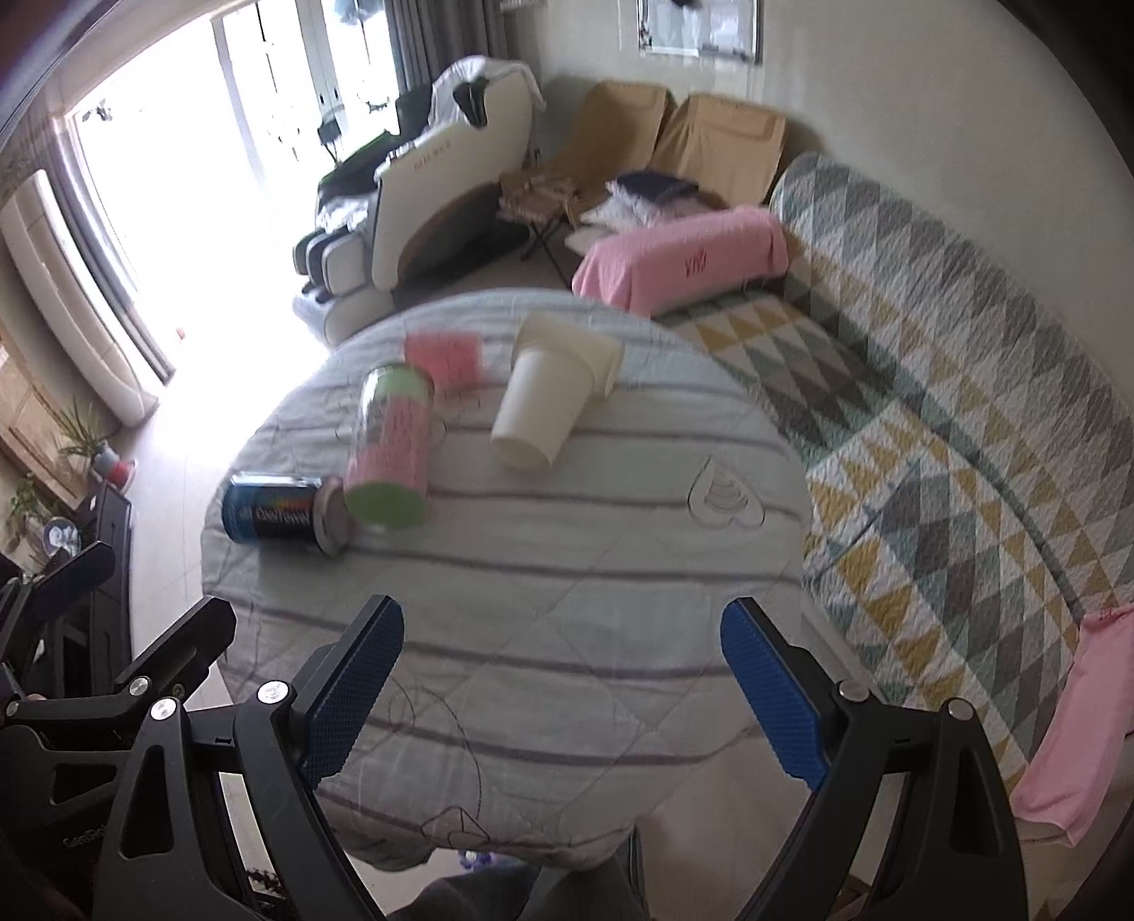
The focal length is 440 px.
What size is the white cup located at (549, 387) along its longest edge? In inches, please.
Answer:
Around 4.0 inches long.
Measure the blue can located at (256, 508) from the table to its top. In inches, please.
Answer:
It's 2.4 inches tall.
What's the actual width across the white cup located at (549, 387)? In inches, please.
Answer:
About 2.4 inches.
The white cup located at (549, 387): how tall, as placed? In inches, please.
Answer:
I'd say 2.4 inches.
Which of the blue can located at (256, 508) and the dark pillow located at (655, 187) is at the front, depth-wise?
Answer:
The blue can is nearer.
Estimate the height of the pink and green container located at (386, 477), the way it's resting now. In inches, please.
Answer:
Its top is 2.5 inches up.
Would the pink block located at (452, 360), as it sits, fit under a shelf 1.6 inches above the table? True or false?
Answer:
False.
